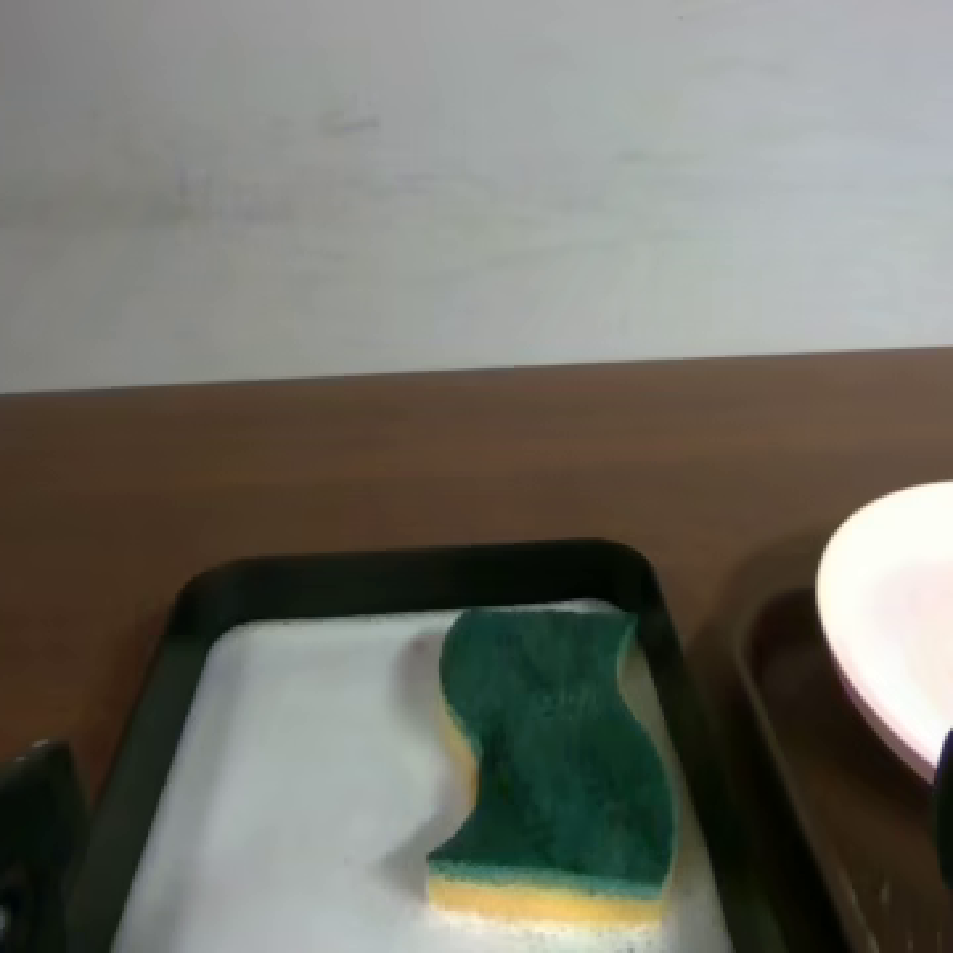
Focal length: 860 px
To turn away from the tray @ 281,795, should the wrist camera pan right or left?
Answer:
Right.
Would a gripper entering from the right border of the photo reach the tray @ 281,795 sooner than one entering from the left border?
Answer:
No.
